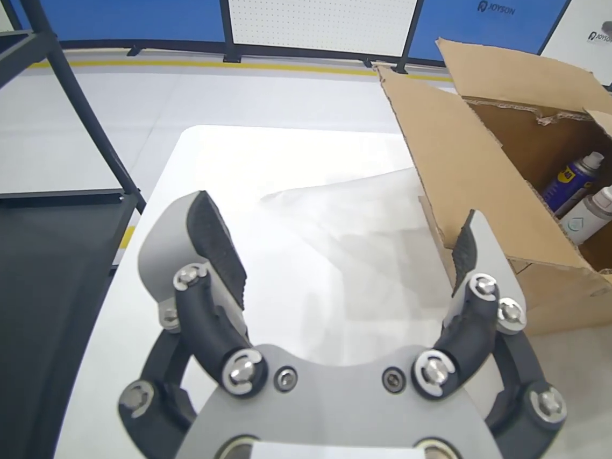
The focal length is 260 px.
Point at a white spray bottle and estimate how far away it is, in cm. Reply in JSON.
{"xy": [597, 211], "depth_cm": 29.5}
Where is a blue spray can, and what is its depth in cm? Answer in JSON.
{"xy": [573, 178], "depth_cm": 36.5}
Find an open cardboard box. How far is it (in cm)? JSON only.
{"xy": [447, 129], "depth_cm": 21.8}
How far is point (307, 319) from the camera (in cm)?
27.3
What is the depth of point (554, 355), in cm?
27.2
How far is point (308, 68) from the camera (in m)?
2.227
